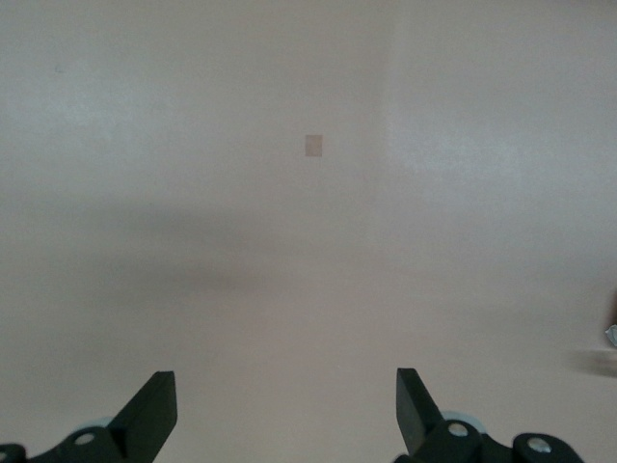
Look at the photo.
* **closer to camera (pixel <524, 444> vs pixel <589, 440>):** pixel <524, 444>
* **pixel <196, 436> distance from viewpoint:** 60cm
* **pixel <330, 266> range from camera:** 55cm
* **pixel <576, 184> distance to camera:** 52cm
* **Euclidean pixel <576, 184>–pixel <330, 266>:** 37cm
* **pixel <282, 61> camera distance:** 51cm
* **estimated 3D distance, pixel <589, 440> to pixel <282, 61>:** 73cm
